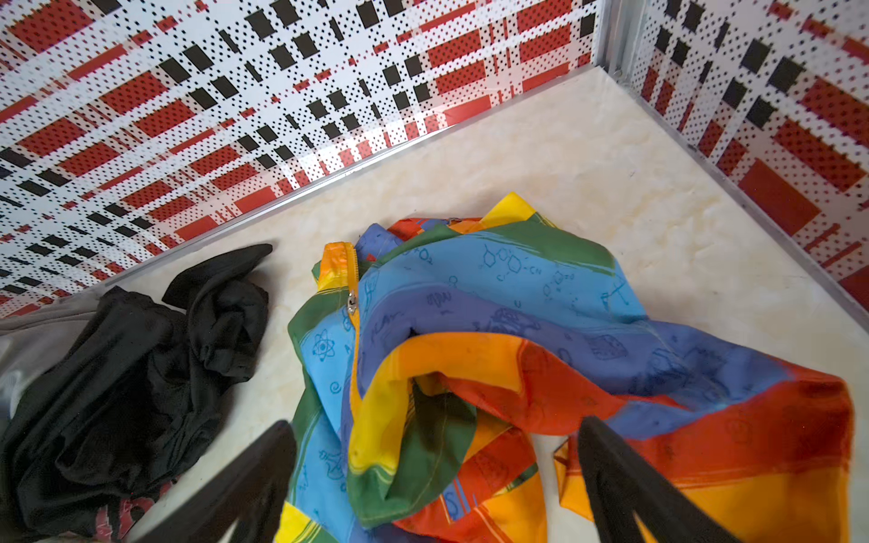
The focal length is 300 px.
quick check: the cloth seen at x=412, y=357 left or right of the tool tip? Hmm, left.
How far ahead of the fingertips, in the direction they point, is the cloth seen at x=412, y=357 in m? Approximately 0.038 m.
